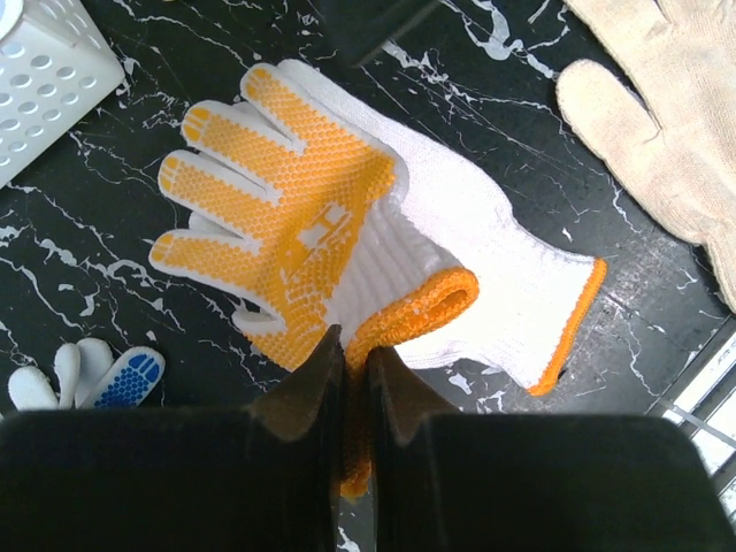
how far away is the point at (528, 200) from the camera in this shot
Options: 2213 mm | 505 mm | 1057 mm | 241 mm
241 mm
Between the point at (544, 87) and the point at (374, 232), which is further from where the shot was taken?
Options: the point at (544, 87) | the point at (374, 232)
the point at (544, 87)
What depth would a depth sensor at the camera report for the point at (542, 344)?
Options: 235 mm | 571 mm | 150 mm | 366 mm
235 mm
